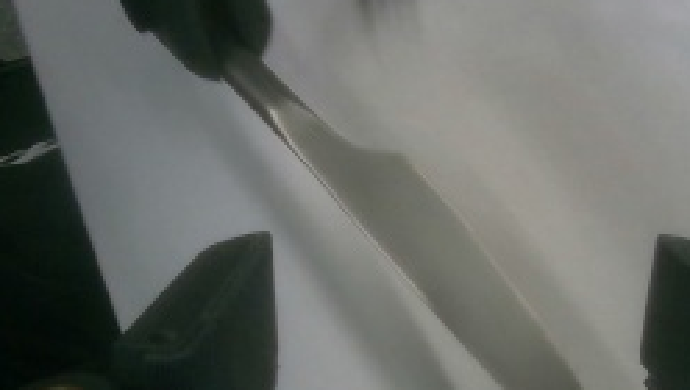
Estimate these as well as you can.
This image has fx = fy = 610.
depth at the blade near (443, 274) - 0.190 metres
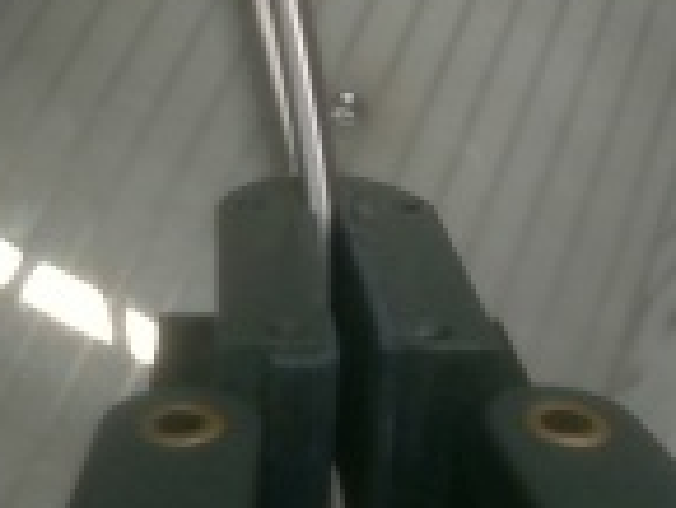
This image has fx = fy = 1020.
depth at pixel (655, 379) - 0.210 metres
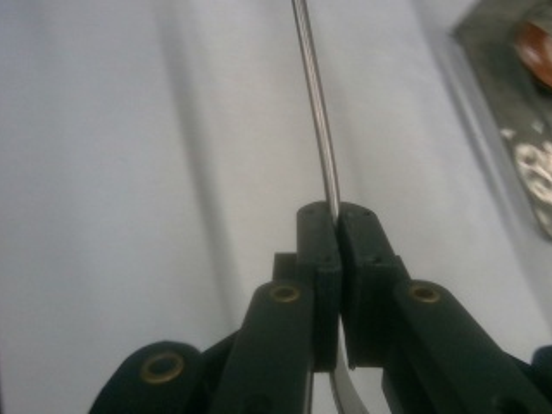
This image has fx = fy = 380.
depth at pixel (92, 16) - 0.185 metres
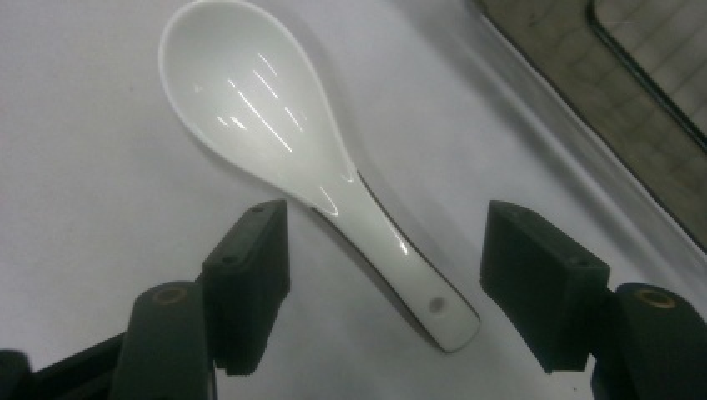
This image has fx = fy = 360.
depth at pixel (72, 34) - 0.125 metres
